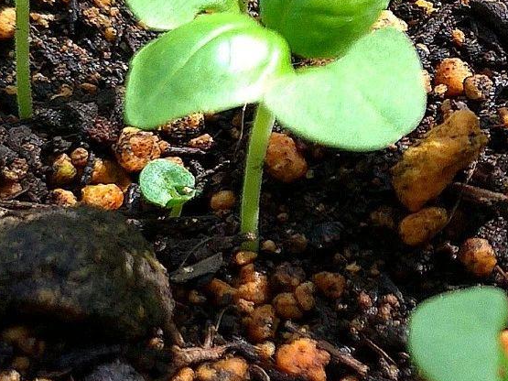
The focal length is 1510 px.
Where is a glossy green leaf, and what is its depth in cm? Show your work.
Location: (202, 69)
Edge pixels: (125, 100), (283, 41)
Span in the image = √((283 - 125)² + (100 - 41)²) = 169 px
Real span ≈ 1.1 cm
Depth = focal length × real span / span in the image = 1510 × 1.1 / 169 = 9.8 cm
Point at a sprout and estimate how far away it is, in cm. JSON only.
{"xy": [293, 21], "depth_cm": 10.5}
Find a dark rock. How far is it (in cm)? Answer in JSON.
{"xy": [63, 274], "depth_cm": 11.0}
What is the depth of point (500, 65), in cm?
13.8
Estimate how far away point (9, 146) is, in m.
0.13
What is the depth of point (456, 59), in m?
0.14
